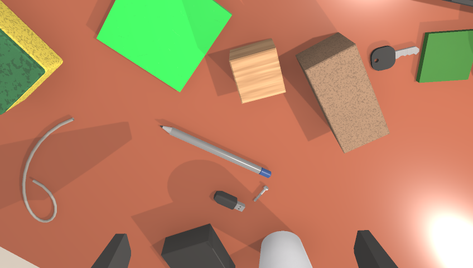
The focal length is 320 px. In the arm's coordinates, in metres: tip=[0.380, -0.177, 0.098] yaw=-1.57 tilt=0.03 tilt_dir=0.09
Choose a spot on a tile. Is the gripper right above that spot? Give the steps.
Tile: at (164, 34)
Spot straight below the gripper: (239, 92)
Offset right in the image ≈ -0.067 m
Offset up in the image ≈ 0.043 m
Image right, in the arm's axes = (cos(yaw), sin(yaw)) = (cos(-1.57), sin(-1.57)) = (0.001, -1.000)
Image up, in the arm's axes = (-sin(yaw), cos(yaw)) = (1.000, 0.001)
Move = offset right × image right + offset up × image up = -0.067 × (0.001, -1.000) + 0.043 × (1.000, 0.001) = (0.043, 0.067) m
Target = tip + move = (0.380, -0.177) + (0.043, 0.067) = (0.423, -0.110) m
Length of the move = √(0.043² + 0.067²) = 0.080 m
Lined up (within 0.02 m)? 0.080 ≥ 0.02, so no
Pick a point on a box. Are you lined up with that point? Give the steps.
Box: at (343, 91)
Spot straight below the gripper: (239, 92)
Offset right in the image ≈ 0.088 m
Offset up in the image ≈ 0.002 m
Image right, in the arm's axes = (cos(yaw), sin(yaw)) = (cos(-1.57), sin(-1.57)) = (0.001, -1.000)
Image up, in the arm's axes = (-sin(yaw), cos(yaw)) = (1.000, 0.001)
Move = offset right × image right + offset up × image up = 0.088 × (0.001, -1.000) + 0.002 × (1.000, 0.001) = (0.002, -0.088) m
Target = tip + move = (0.380, -0.177) + (0.002, -0.088) = (0.382, -0.265) m
Length of the move = √(0.002² + (-0.088)²) = 0.088 m
Lined up (within 0.02 m)? 0.088 ≥ 0.02, so no
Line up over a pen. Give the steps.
Pen: at (217, 151)
Spot straight below the gripper: (239, 92)
Offset right in the image ≈ -0.025 m
Offset up in the image ≈ -0.081 m
Image right, in the arm's axes = (cos(yaw), sin(yaw)) = (cos(-1.57), sin(-1.57)) = (0.001, -1.000)
Image up, in the arm's axes = (-sin(yaw), cos(yaw)) = (1.000, 0.001)
Move = offset right × image right + offset up × image up = -0.025 × (0.001, -1.000) + (-0.081) × (1.000, 0.001) = (-0.081, 0.025) m
Target = tip + move = (0.380, -0.177) + (-0.081, 0.025) = (0.299, -0.152) m
Length of the move = √((-0.081)² + 0.025²) = 0.085 m
Lined up before moving (within 0.02 m)? 0.085 ≥ 0.02, so no
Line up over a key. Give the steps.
Key: at (389, 56)
Spot straight below the gripper: (239, 92)
Offset right in the image ≈ 0.142 m
Offset up in the image ≈ 0.019 m
Image right, in the arm's axes = (cos(yaw), sin(yaw)) = (cos(-1.57), sin(-1.57)) = (0.001, -1.000)
Image up, in the arm's axes = (-sin(yaw), cos(yaw)) = (1.000, 0.001)
Move = offset right × image right + offset up × image up = 0.142 × (0.001, -1.000) + 0.019 × (1.000, 0.001) = (0.019, -0.142) m
Target = tip + move = (0.380, -0.177) + (0.019, -0.142) = (0.399, -0.319) m
Length of the move = √(0.019² + (-0.142)²) = 0.143 m
Lined up before moving (within 0.02 m)? 0.143 ≥ 0.02, so no
